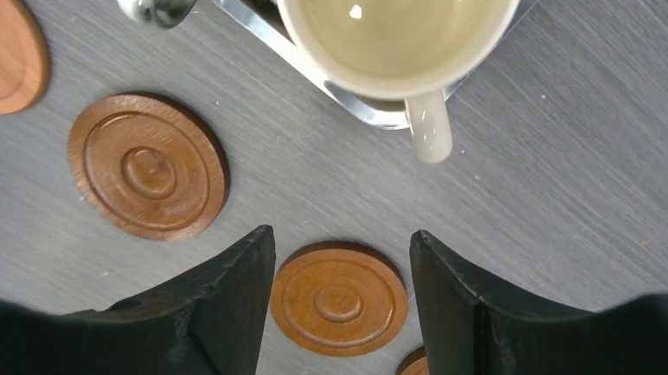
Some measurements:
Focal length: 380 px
| end effector tip to the coaster at (145, 156) distance | 18 centimeters |
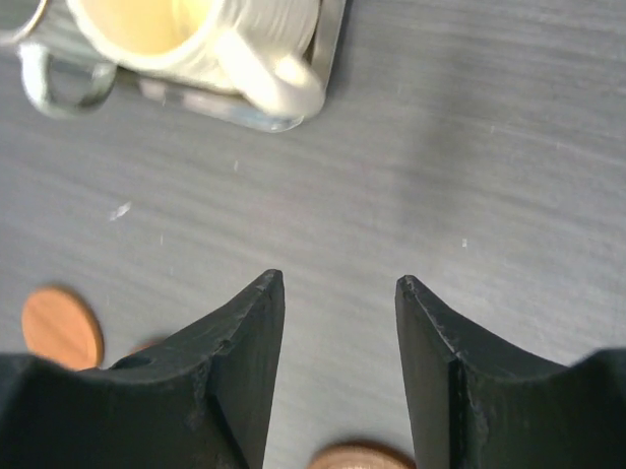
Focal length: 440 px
| end effector tip to the ribbed grey-white cup distance | 23 centimeters |
